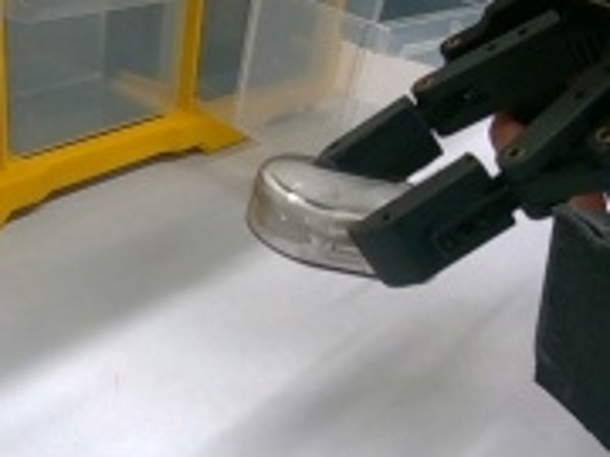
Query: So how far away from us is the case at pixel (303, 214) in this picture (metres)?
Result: 0.207 metres
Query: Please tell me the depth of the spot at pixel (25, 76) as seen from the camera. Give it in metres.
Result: 0.306 metres
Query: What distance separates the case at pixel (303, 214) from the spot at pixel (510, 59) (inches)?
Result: 3.4 inches
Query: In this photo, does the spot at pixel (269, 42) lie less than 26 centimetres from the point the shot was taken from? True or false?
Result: false
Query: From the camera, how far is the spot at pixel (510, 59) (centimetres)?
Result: 23.8 centimetres
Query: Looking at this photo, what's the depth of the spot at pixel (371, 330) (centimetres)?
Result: 30.2 centimetres
